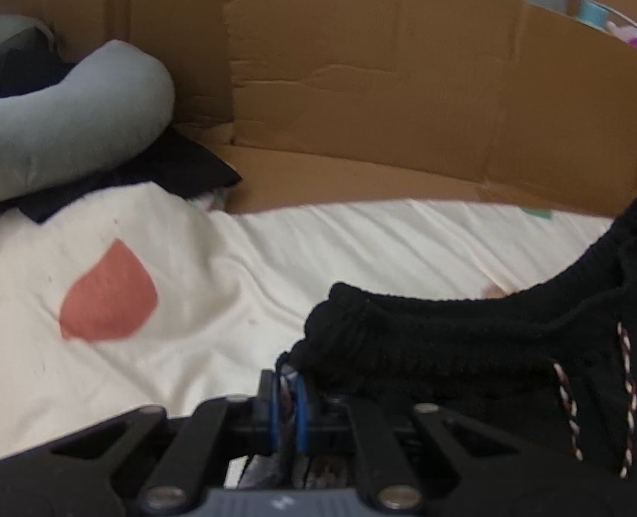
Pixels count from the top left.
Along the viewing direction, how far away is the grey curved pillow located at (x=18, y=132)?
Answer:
About 8.5 inches.
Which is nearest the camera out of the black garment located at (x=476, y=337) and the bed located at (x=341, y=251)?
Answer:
The black garment.
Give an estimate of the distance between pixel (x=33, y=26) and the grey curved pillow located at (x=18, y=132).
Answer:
About 8.6 inches.
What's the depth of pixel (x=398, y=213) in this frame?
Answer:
About 13.5 inches.
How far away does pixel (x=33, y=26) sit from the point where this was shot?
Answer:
About 11.9 inches.
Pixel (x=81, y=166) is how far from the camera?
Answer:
About 10.3 inches.
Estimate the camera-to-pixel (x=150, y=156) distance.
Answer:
About 12.8 inches.
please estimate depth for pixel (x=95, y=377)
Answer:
About 8.0 inches.
